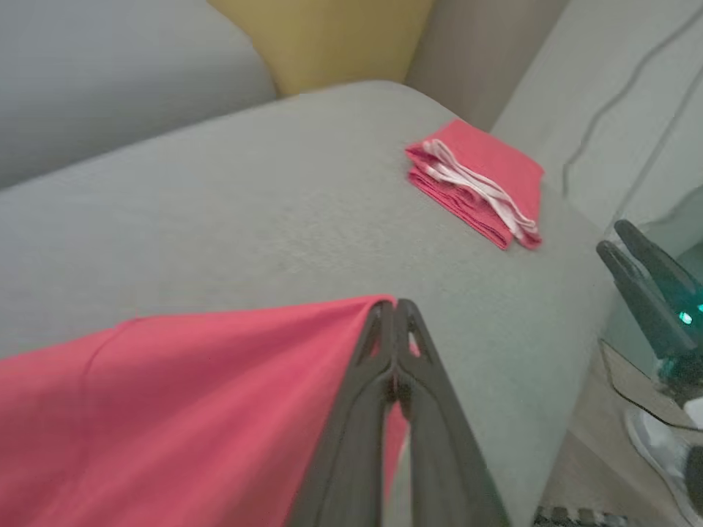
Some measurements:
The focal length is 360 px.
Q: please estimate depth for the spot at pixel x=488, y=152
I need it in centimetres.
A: 50.1 centimetres.
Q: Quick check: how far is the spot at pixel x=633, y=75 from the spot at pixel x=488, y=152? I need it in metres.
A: 0.567 metres.
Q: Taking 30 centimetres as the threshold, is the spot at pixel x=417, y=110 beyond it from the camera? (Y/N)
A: Y.
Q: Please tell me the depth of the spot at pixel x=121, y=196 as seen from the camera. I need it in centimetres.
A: 33.3 centimetres.
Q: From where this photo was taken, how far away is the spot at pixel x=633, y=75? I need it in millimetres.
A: 739 millimetres.
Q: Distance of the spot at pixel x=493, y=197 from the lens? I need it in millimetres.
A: 440 millimetres.
